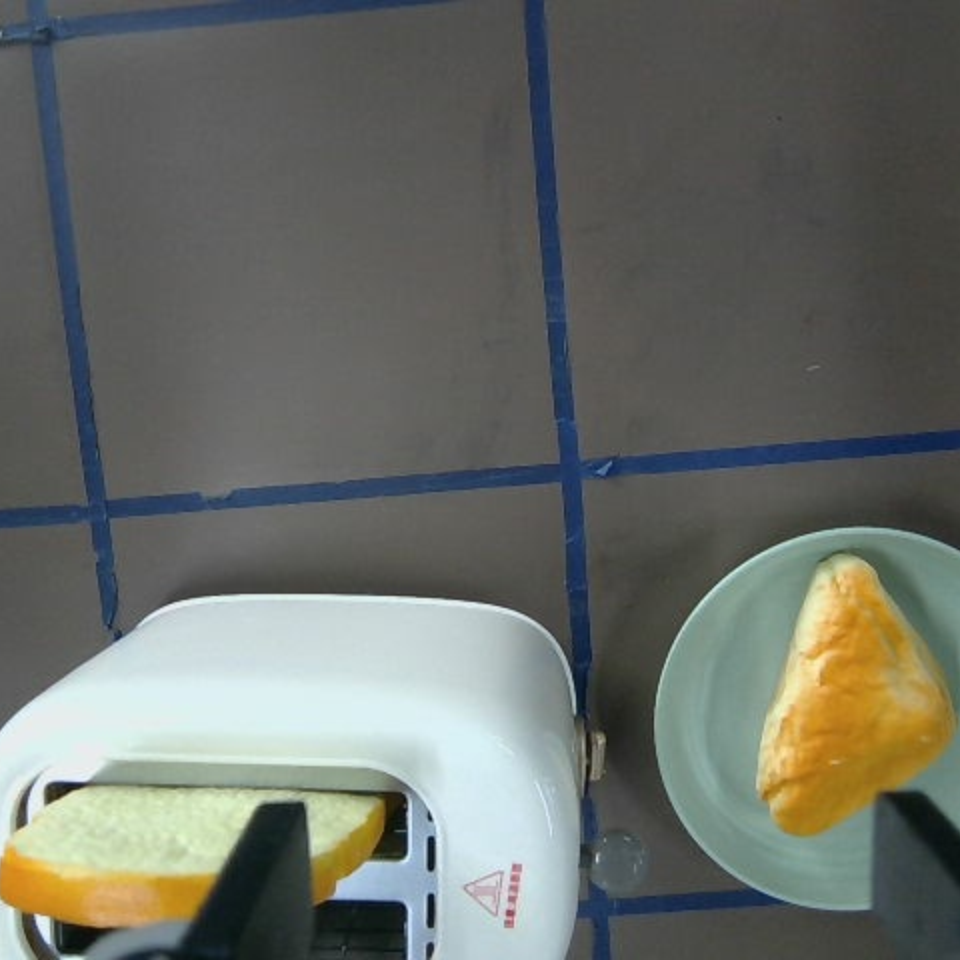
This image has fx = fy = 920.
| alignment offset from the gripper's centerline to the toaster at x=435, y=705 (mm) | left by 43, then down by 41 |
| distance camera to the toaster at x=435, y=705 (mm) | 340 |
